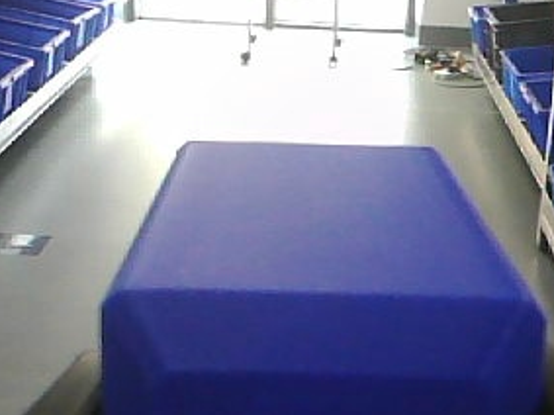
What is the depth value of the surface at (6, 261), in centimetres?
~257.2 cm.
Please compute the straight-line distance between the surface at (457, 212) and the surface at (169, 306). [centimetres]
~4.1 cm.
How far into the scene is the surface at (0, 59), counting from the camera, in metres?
~3.146 m.
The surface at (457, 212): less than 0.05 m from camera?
Nope.
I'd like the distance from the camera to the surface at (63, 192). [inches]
~120.7 in.
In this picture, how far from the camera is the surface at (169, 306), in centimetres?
~9.2 cm.
